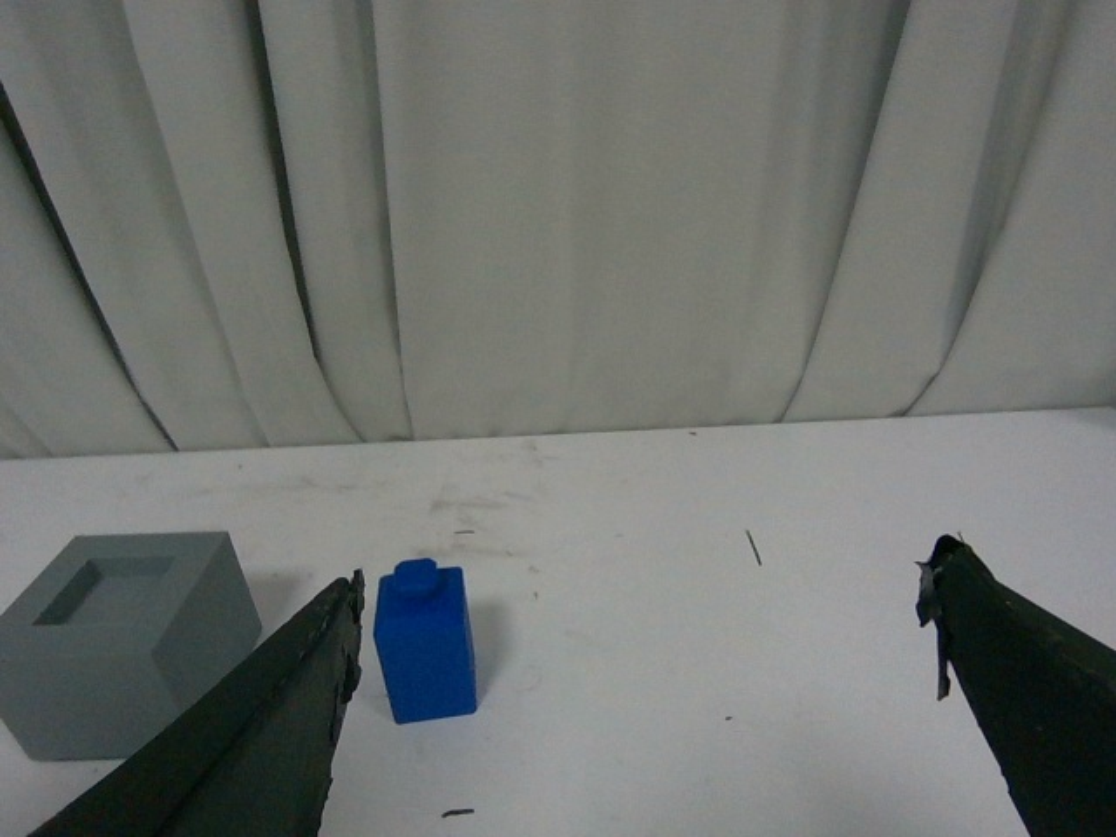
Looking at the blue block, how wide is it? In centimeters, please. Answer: Around 4.8 cm.
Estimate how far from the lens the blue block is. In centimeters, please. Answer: Around 34.7 cm.
